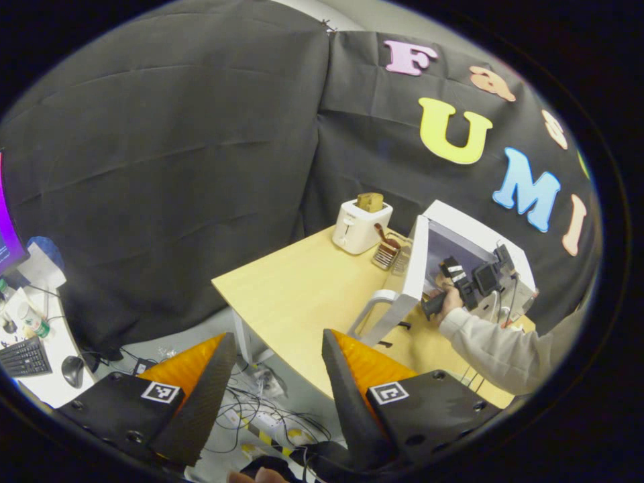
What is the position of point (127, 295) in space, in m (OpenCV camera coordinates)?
(-0.812, 0.266, 0.597)

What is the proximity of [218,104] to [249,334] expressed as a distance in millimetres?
959

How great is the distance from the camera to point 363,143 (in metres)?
0.95

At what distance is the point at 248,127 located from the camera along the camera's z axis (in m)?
0.71

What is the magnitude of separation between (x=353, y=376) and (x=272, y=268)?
547mm

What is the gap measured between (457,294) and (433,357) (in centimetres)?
23.1

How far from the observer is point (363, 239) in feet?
2.41

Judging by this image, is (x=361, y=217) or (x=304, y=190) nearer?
(x=361, y=217)

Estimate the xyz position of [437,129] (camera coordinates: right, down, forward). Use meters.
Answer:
(0.560, -0.567, 0.747)

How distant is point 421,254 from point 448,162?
0.72 m

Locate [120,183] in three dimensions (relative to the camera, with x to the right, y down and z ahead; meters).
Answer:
(-0.627, -0.225, 0.429)

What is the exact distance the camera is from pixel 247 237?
1003mm

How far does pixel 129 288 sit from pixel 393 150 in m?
1.38

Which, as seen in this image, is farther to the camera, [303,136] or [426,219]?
[303,136]

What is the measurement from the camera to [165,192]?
23.05 inches

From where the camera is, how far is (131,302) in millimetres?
625

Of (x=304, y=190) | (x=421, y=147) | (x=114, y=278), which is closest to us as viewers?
(x=114, y=278)

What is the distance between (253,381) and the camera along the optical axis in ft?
2.87

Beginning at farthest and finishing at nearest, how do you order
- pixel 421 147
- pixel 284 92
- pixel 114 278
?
1. pixel 421 147
2. pixel 284 92
3. pixel 114 278

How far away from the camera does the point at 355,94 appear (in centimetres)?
83.3

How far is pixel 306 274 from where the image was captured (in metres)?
0.63

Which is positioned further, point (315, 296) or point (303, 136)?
point (303, 136)

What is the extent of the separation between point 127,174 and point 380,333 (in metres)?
0.85
